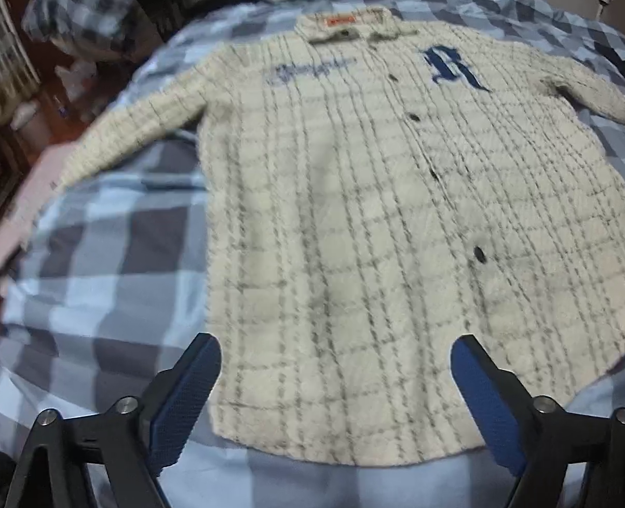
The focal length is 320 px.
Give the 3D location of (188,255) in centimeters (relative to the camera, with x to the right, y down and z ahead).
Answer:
(-12.1, 0.2, 29.5)

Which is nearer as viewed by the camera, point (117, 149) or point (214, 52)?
point (117, 149)

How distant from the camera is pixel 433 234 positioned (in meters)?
0.259

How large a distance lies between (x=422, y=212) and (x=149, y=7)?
1718 mm

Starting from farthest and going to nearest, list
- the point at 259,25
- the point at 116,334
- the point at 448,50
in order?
1. the point at 259,25
2. the point at 448,50
3. the point at 116,334

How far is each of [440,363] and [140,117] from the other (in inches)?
19.49

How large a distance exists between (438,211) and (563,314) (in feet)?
0.500

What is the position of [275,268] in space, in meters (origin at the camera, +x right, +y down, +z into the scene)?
(-0.031, 0.012, 0.268)

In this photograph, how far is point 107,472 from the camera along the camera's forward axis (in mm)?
45

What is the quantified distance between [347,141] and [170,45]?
61.2 cm

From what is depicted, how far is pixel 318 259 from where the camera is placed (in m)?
0.266

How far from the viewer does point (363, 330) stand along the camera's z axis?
0.778 ft

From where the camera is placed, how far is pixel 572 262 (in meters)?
0.237

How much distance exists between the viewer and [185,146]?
0.374 meters

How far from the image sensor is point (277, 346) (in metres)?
0.238

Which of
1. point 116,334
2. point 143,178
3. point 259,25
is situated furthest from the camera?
point 259,25

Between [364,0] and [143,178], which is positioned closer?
[143,178]

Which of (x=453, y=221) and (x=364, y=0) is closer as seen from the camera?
(x=453, y=221)

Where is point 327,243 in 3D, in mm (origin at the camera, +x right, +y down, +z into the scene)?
(13, -9, 274)

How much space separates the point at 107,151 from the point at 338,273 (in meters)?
0.391

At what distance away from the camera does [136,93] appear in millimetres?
497

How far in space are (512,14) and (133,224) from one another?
101.3cm

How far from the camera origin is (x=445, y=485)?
0.169 meters
